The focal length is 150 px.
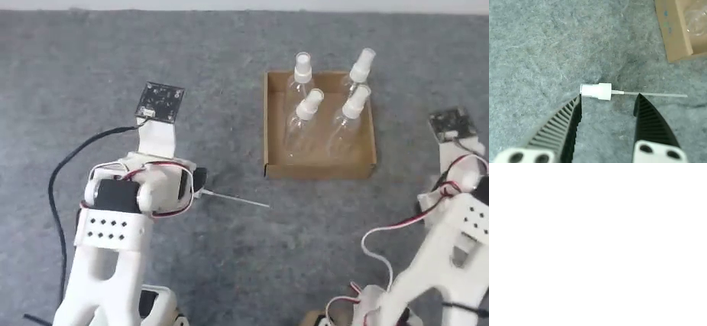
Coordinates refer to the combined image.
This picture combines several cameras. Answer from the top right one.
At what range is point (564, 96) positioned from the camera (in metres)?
0.203

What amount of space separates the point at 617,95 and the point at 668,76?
0.229ft

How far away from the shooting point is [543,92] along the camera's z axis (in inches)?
8.06

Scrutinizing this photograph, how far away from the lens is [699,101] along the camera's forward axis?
19.6 centimetres

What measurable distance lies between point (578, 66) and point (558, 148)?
0.448 ft

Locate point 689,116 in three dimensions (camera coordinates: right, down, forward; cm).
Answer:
(11.7, 4.3, 19.6)

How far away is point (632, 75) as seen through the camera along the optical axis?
0.657ft

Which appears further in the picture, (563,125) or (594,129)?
(594,129)

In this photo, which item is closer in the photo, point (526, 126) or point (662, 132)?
point (662, 132)

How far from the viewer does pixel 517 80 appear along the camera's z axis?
0.678ft

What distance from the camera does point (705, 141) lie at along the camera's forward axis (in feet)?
0.638

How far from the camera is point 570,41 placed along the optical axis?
0.206 m

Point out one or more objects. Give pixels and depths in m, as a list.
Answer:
- box (674, 30): 0.172 m

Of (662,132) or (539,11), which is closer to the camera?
(662,132)

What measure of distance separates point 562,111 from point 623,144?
0.124m

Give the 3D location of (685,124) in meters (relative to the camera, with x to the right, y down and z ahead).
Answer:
(0.112, 0.054, 0.196)

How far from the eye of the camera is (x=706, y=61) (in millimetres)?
197

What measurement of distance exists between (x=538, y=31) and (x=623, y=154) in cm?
19.8
